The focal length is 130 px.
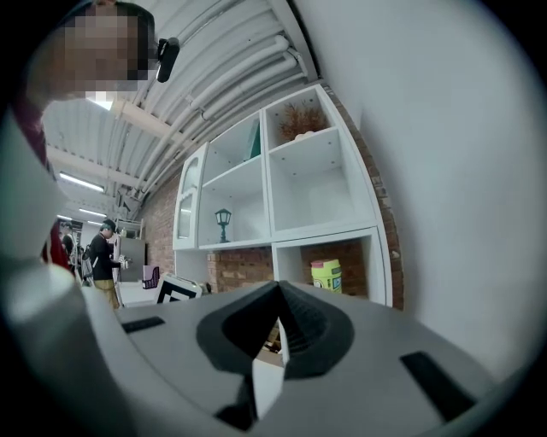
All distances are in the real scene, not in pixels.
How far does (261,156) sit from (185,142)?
5.368ft

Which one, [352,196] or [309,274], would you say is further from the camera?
[309,274]

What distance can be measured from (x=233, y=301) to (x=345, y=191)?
0.59m

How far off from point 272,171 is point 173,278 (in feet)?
1.37

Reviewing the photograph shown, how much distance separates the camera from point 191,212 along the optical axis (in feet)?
1.99

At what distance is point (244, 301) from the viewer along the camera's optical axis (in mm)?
68

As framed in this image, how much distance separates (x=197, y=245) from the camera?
1.831 ft

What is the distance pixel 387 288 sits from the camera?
0.717 feet

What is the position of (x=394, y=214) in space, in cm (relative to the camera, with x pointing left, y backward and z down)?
(-54.7, -47.3, -1.0)

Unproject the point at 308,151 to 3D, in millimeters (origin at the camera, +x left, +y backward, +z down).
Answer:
(-122, -455, -251)

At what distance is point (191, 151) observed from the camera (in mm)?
1521

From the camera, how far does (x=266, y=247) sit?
0.76 metres

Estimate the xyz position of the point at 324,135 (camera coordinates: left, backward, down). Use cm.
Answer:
(-16.2, -37.8, -27.6)

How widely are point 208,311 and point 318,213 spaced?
563mm

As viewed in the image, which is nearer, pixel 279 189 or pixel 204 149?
pixel 279 189

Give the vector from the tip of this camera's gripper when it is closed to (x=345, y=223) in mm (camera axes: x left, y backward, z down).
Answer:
(-179, -190, -37)

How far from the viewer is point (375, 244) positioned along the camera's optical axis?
0.25 meters

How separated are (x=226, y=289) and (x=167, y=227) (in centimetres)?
137.1

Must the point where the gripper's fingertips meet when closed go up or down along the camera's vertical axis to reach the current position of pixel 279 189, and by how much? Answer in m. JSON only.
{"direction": "up", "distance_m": 0.153}

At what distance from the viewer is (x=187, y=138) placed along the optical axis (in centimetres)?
123.6

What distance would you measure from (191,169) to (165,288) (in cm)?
85.2

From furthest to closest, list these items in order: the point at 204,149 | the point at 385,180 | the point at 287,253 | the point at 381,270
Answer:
the point at 204,149, the point at 385,180, the point at 287,253, the point at 381,270

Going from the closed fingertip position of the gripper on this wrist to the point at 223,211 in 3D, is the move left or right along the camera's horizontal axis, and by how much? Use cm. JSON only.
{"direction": "left", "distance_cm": 25.7}

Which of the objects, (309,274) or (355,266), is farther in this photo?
(309,274)

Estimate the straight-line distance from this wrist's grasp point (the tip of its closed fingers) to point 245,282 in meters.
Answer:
0.79

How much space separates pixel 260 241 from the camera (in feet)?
1.32

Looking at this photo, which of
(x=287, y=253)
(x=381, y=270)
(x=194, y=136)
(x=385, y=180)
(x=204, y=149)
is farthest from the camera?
(x=194, y=136)
